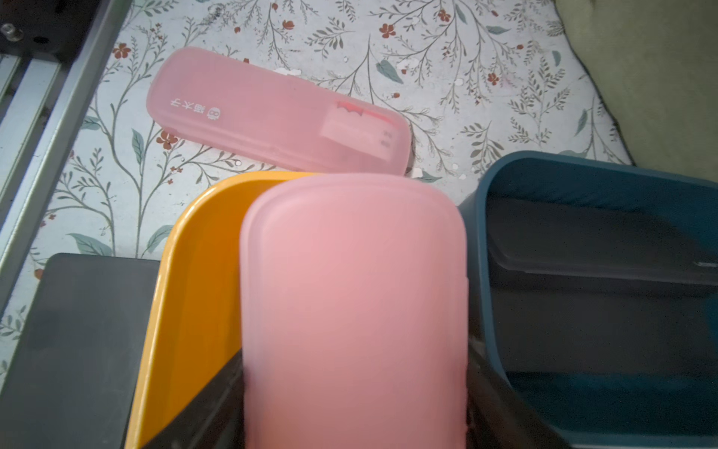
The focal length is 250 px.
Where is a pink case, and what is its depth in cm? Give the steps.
Location: (250, 111)
Endpoints: (152, 81), (408, 158)
Apparent span = √((408 - 152)² + (158 - 81)²) = 267 px
Real span ≈ 22.0 cm
Distance = focal length · real span / apparent span = 250 · 22.0 / 267 = 20.6 cm
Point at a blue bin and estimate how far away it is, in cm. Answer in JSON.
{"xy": [567, 399], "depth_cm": 17.4}
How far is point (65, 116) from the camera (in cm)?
20.2
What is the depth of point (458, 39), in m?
0.29
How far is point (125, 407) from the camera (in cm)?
14.9
